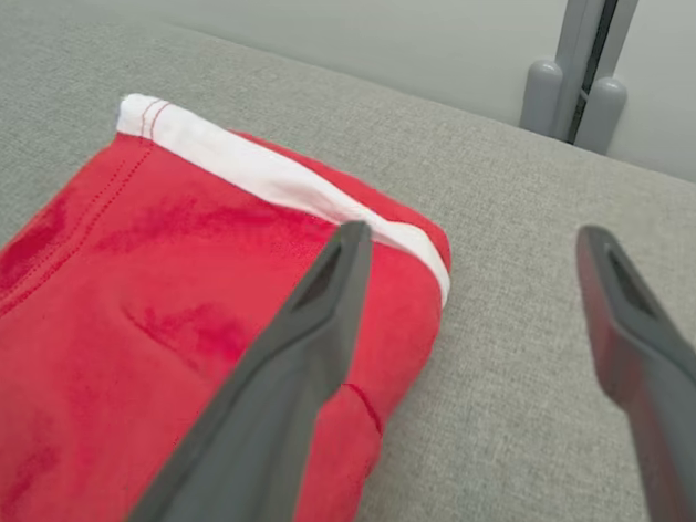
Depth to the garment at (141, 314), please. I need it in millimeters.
197 mm
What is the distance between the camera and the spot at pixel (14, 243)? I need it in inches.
8.8 in
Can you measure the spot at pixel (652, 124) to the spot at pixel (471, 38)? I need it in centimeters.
22.1 cm
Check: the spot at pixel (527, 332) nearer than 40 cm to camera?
yes
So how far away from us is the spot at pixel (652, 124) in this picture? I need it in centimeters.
52.2 cm
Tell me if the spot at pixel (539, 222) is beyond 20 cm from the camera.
yes
